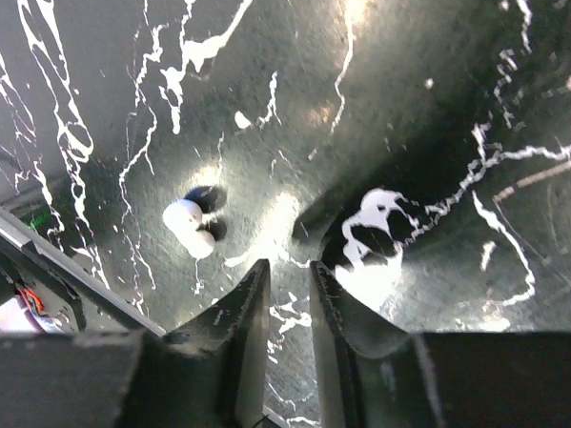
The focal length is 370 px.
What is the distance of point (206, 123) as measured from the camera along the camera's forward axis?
0.462 ft

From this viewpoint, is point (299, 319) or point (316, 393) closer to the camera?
point (299, 319)

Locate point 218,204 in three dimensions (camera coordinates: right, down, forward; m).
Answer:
(-0.029, -0.004, 0.163)

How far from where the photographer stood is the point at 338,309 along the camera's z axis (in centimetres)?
9.2

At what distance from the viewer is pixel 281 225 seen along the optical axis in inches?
5.90

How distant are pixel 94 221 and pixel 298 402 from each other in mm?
169

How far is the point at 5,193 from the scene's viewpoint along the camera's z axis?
0.285m

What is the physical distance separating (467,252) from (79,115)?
0.588ft

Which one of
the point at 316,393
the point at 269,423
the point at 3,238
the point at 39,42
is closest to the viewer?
the point at 39,42

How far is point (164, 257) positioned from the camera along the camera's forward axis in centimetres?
21.4

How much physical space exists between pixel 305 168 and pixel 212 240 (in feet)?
0.226

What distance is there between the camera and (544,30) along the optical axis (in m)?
0.077

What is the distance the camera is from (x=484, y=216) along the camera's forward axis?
0.345 feet

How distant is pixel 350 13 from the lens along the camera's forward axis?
95mm

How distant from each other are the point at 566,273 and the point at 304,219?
0.083m

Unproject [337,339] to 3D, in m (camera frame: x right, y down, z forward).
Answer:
(0.011, 0.026, 0.077)

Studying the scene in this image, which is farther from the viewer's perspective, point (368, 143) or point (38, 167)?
point (38, 167)

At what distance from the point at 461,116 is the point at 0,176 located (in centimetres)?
31.0

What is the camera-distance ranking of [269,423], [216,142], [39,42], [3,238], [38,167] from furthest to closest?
[3,238], [269,423], [38,167], [39,42], [216,142]

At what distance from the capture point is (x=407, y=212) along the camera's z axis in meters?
0.118

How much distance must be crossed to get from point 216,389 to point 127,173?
0.490 feet

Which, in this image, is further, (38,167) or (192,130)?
(38,167)

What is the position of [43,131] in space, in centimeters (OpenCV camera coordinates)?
(-13.3, -4.6, 20.6)
